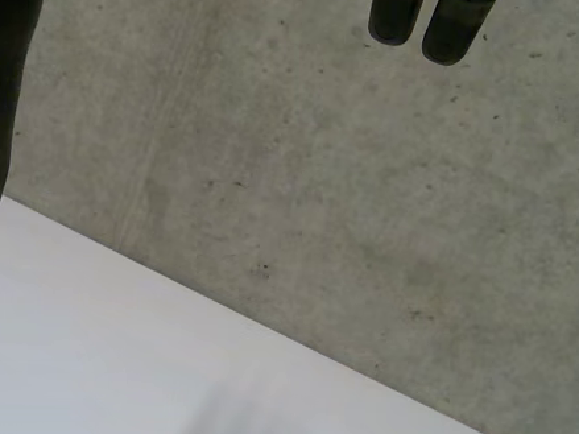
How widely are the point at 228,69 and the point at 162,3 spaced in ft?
0.417

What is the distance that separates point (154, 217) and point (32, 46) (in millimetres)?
307

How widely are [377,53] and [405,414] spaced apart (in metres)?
0.443

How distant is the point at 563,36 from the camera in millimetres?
596

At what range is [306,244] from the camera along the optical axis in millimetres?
696

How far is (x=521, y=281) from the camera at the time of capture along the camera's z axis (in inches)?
25.98

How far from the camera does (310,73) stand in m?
0.650

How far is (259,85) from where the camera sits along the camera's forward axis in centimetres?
66.3

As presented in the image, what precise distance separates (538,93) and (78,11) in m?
0.598

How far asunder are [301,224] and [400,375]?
236 millimetres

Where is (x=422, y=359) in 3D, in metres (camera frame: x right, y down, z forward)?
(0.170, 0.183, 0.702)

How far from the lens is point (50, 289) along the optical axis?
0.586m

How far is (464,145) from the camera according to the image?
638mm

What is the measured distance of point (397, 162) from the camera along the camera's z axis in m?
0.655

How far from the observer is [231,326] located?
2.253 ft

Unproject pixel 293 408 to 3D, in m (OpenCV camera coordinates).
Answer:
(0.003, 0.208, 0.583)

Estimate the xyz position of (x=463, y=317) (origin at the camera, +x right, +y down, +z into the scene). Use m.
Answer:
(0.215, 0.124, 0.682)

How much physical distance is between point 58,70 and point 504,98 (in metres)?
0.589
